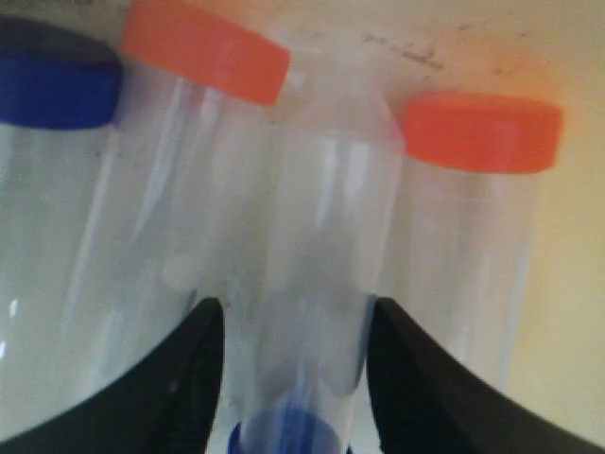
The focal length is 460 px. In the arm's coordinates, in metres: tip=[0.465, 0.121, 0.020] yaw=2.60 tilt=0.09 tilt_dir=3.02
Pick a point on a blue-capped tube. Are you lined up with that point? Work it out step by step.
Blue-capped tube: at (317, 285)
Spot straight below the gripper: (298, 332)
Gap right in the picture: about 0.004 m
Gap up in the picture: about 0.015 m
Picture right, in the arm's axes = (cos(yaw), sin(yaw)) = (cos(2.60), sin(2.60)) = (-0.857, 0.516)
Picture up, in the arm's axes = (-sin(yaw), cos(yaw)) = (-0.516, -0.857)
Move = gap right * picture right + gap up * picture up = 0.004 * (-0.857, 0.516) + 0.015 * (-0.516, -0.857) = (-0.011, -0.011) m
Target = tip + move = (0.465, 0.121) + (-0.011, -0.011) = (0.454, 0.110) m
Length of the move = sqrt((-0.011)^2 + (-0.011)^2) = 0.016 m
Lined up (within 0.02 m)? 0.016 < 0.02, so yes
